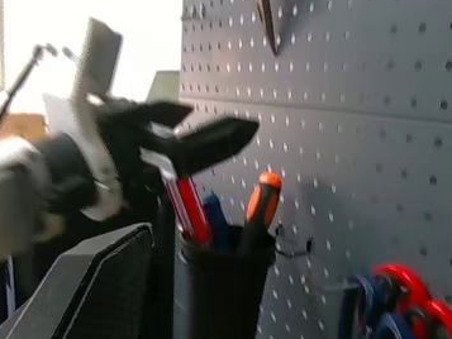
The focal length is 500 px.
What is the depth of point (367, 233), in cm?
36.6
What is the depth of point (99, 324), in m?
0.077
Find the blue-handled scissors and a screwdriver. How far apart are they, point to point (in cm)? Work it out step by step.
Blue-handled scissors: pixel (374, 335), depth ≈ 34.4 cm
Screwdriver: pixel (265, 199), depth ≈ 40.5 cm
Gap in the image plane ≈ 12.0 cm
Depth gap = 40.5 − 34.4 = 6.1 cm
Total distance = √(gap in the image plane² + depth gap²) = √(12.0² + 6.1²) = 13.5 cm
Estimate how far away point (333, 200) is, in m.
0.399
